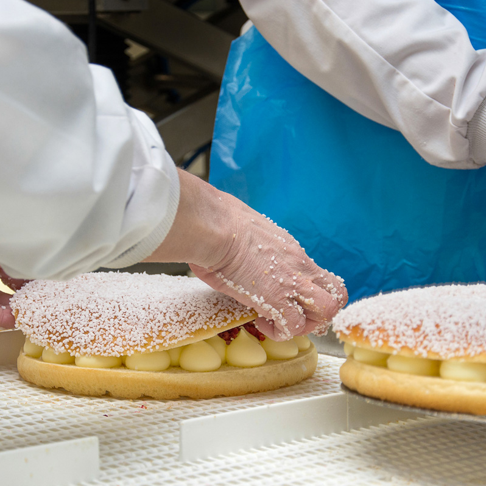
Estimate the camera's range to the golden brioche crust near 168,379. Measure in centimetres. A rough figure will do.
73 cm
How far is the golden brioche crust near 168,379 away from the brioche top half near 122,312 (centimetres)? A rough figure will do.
6 cm
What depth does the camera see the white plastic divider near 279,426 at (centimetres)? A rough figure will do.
64 cm
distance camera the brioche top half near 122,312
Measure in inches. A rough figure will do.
29 in
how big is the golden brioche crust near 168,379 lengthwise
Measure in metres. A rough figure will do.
0.23 m
